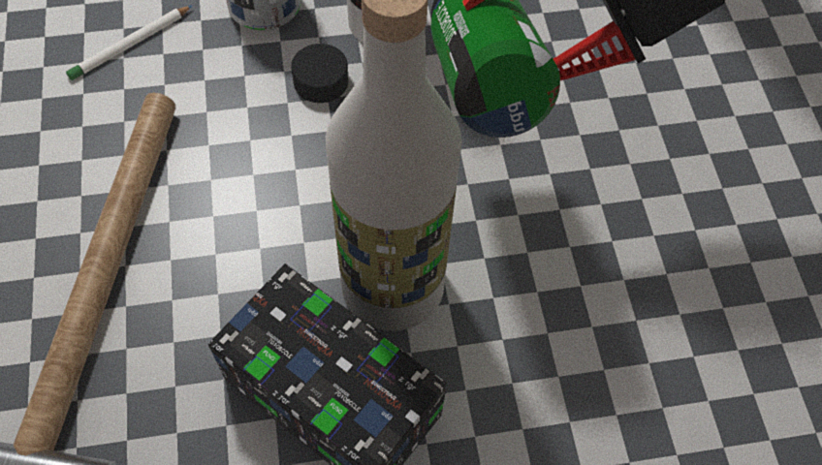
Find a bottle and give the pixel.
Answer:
[393, 173]

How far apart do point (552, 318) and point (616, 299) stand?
0.169 feet

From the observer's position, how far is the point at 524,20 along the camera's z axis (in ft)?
1.78

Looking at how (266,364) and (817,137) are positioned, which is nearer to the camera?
(266,364)

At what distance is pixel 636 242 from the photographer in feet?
2.24

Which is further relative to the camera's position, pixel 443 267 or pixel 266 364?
pixel 443 267

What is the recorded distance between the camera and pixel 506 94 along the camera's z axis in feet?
1.71

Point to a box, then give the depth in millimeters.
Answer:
[328,375], 556 millimeters

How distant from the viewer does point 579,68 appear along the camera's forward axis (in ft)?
1.92

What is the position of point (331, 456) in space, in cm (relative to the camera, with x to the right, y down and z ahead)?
(-5.1, 14.3, 57.2)

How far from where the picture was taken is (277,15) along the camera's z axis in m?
0.76

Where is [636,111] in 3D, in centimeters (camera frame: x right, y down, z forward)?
(18.7, -10.0, 74.3)

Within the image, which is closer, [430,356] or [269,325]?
[269,325]

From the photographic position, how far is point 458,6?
56.4 cm

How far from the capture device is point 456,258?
0.67 metres

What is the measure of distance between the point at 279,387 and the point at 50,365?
0.17 meters

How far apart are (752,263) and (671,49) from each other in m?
0.21

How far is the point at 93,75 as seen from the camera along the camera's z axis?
2.461 ft

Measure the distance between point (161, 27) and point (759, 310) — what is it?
53.7cm
